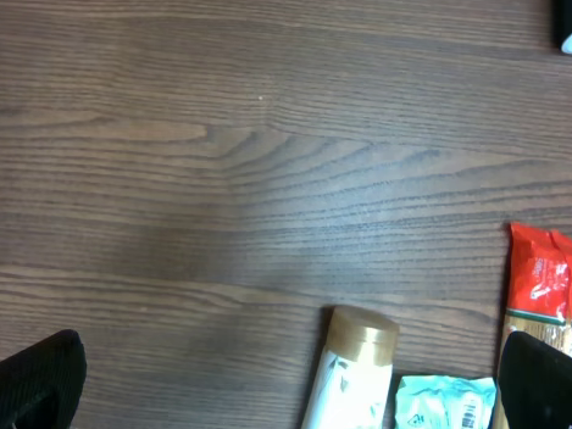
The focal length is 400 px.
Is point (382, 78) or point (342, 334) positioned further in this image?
point (382, 78)

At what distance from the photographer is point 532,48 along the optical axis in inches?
12.80

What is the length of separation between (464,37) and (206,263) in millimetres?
278

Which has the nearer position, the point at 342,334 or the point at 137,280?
the point at 342,334

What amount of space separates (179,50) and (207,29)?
2.8 centimetres

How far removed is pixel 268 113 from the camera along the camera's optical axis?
31.5 centimetres

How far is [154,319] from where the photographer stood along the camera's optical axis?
0.992 feet

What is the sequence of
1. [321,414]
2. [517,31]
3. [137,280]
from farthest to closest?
[517,31]
[137,280]
[321,414]

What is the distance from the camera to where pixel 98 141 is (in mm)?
309

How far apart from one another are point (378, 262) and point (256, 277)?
96 mm

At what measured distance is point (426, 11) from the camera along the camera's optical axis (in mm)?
324

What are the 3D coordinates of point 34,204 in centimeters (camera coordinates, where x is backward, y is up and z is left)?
(-30.4, 0.8, 19.4)

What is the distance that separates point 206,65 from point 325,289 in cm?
20.1

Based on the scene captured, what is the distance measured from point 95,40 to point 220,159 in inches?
5.44

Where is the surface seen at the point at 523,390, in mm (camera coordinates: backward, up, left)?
(-80, -36, -49)

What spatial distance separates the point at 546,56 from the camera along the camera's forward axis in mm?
325

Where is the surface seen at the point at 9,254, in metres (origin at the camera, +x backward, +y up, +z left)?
(-0.301, -0.030, 0.212)

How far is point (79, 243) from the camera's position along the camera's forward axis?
0.304 metres

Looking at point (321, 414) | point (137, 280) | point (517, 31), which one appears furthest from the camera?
point (517, 31)

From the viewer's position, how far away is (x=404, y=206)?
314 mm

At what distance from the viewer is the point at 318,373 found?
278 millimetres

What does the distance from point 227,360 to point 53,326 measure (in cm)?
13.5
